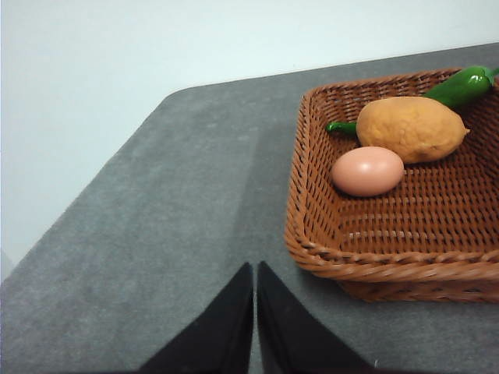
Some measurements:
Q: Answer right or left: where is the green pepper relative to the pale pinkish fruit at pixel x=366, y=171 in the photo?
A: Right
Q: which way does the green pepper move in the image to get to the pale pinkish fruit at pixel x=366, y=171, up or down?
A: Down
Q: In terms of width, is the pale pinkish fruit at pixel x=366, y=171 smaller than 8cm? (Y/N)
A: Y
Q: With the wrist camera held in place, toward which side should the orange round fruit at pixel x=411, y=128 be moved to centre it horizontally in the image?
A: Left
